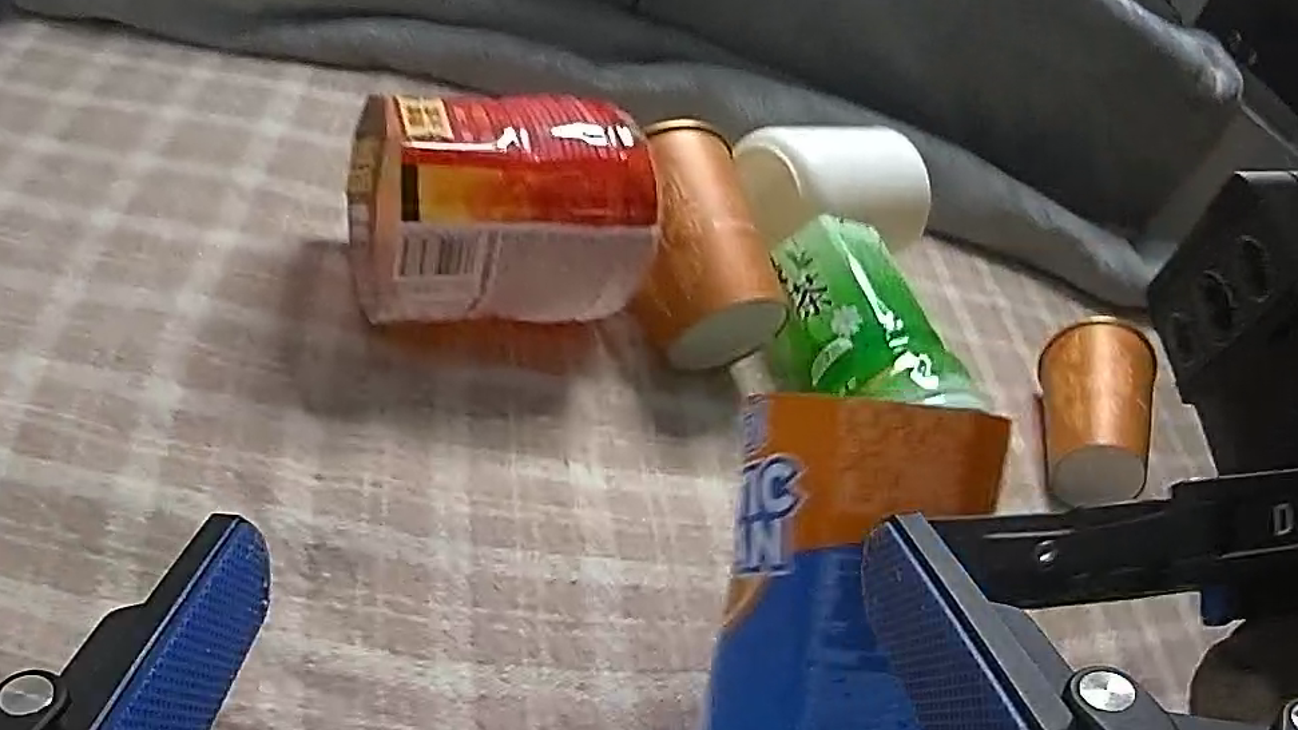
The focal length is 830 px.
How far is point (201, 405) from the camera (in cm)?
24.2
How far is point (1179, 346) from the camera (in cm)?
19.5
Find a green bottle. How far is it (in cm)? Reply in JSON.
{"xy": [853, 333], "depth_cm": 31.1}
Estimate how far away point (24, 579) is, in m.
0.180
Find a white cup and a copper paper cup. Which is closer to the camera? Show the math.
White cup: pixel (794, 171), depth: about 35.9 cm
Copper paper cup: pixel (713, 297), depth: about 29.9 cm
Depths: 29.9 < 35.9
Closer: copper paper cup
